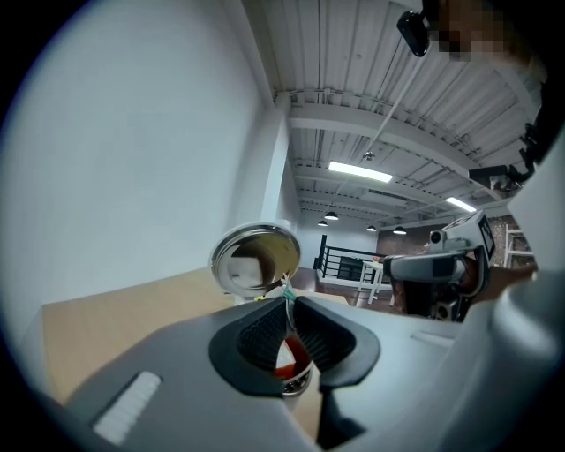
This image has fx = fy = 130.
> Please tell me the depth of the surface at (381, 128) as seen from the camera.
about 1.23 m
> What is the Euclidean distance between the surface at (313, 104) and the surface at (182, 173)?
about 1.92 m
> What's the z-distance of the surface at (308, 256) from the camera?
about 4.33 m
> Could you work out the distance between the surface at (365, 134) and the surface at (381, 128)?
about 0.24 m
